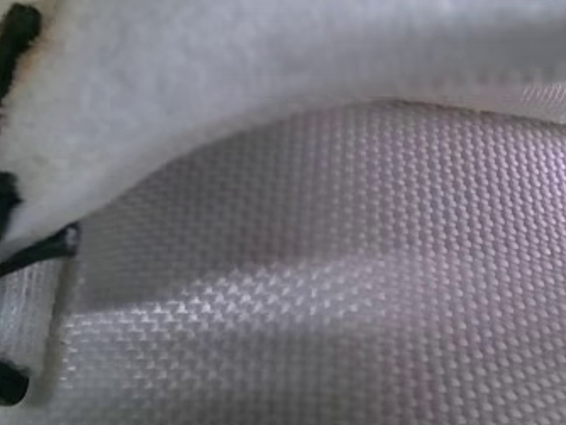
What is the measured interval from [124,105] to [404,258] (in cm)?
3.3

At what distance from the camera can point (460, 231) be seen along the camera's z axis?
0.07m

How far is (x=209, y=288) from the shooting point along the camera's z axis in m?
0.07

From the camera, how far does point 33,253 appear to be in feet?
0.24

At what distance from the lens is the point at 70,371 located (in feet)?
0.25

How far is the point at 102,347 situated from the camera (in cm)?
7.6

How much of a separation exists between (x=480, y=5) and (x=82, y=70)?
1.52 inches

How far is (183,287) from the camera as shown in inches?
3.01

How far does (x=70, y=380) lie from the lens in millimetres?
76

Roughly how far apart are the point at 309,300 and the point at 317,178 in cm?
1.4

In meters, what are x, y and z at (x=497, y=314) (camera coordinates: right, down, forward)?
(0.024, 0.011, 0.071)

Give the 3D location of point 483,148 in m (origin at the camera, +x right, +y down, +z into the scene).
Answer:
(0.025, -0.008, 0.082)

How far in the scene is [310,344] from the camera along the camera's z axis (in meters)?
0.07

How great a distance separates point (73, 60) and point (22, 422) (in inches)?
1.61

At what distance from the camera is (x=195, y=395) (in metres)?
0.07

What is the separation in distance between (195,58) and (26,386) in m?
0.04

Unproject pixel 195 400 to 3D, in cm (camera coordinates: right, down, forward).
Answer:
(-1.0, 2.1, 7.3)
